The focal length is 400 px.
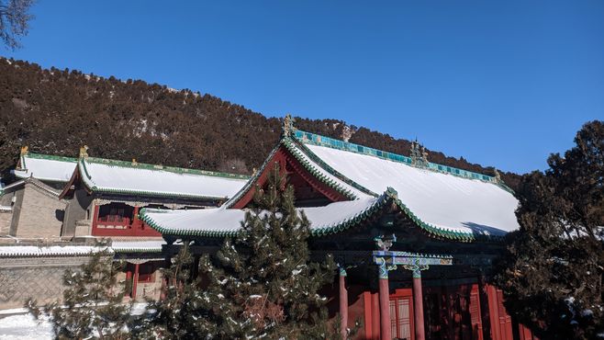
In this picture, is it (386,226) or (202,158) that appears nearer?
(386,226)

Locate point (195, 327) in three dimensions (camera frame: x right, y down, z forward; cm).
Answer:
(-217, 323, 822)

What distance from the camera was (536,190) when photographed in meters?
9.05

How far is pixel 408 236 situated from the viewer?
9328 mm

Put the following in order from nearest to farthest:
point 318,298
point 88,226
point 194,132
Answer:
1. point 318,298
2. point 88,226
3. point 194,132

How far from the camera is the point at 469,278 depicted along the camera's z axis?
1395cm

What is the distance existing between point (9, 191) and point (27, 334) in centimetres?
2248

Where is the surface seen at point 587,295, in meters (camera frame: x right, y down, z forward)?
(5.45, 2.39, 7.65)

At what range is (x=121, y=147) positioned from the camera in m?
55.5

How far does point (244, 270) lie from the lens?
7.63 meters

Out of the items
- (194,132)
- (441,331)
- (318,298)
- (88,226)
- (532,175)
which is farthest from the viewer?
(194,132)

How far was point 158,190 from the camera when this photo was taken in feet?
90.4

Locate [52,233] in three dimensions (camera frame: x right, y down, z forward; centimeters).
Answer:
(-1861, 476, 2995)

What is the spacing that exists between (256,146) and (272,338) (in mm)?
69710

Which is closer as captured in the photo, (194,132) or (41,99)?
(41,99)

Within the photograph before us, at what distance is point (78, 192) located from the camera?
27453 mm

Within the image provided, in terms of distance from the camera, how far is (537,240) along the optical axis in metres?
8.88

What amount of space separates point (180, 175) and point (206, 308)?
88.4 feet

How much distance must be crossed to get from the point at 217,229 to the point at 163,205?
17957mm

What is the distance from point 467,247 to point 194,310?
785 centimetres

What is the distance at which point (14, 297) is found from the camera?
1931cm

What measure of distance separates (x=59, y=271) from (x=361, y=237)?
1886 centimetres

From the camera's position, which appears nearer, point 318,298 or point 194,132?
point 318,298
